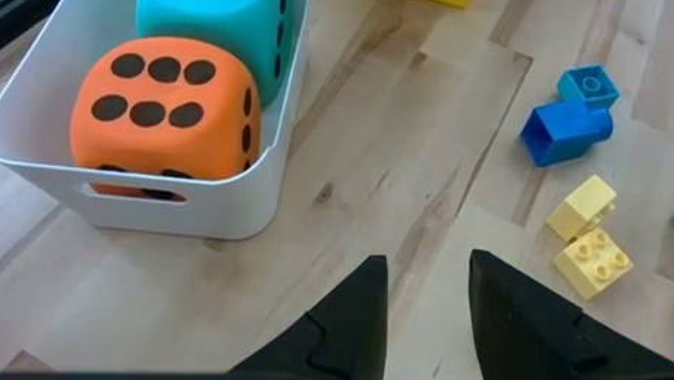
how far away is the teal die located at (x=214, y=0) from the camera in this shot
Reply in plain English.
About 28.7 cm.

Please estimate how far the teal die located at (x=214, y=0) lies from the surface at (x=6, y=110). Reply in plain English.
Somewhere around 12.3 cm.

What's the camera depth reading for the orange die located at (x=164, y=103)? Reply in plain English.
That's 25.0 cm.

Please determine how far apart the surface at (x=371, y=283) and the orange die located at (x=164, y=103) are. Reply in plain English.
Roughly 19.7 cm.

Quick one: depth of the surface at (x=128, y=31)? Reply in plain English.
Roughly 34.6 cm.

